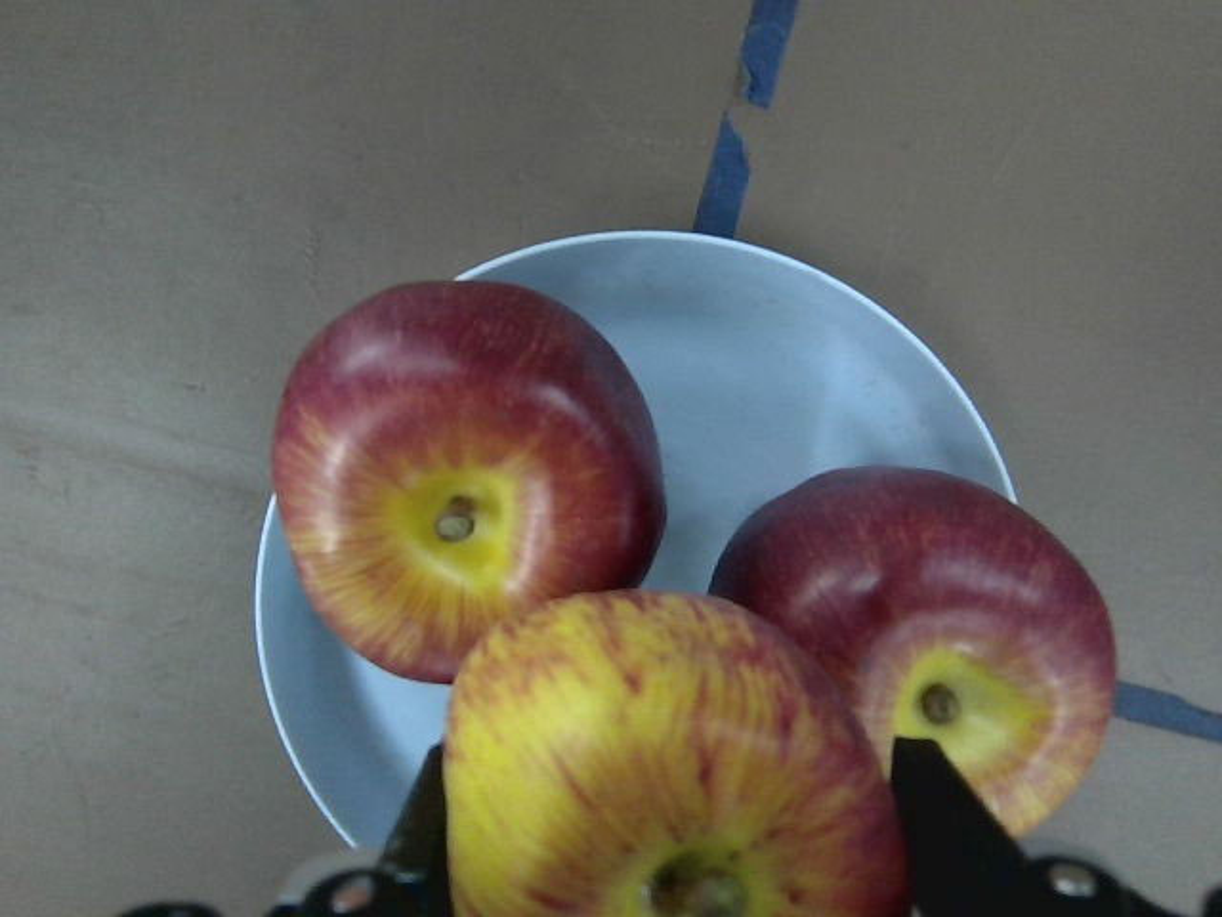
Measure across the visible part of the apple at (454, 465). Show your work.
Physical span ≈ 6.9 cm
Edges: (290, 549), (630, 376)
Apparent span = √((630 - 290)² + (549 - 376)²) = 381 px
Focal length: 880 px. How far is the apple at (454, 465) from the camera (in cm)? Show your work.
Depth = focal length × physical span / apparent span = 880 × 6.9 / 381 = 15.9 cm
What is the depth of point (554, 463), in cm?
15.0
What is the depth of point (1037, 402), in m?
0.218
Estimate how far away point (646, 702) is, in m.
0.112
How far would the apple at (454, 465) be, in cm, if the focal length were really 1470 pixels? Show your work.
Depth = focal length × physical span / apparent span = 1470 × 6.9 / 381 = 26.6 cm
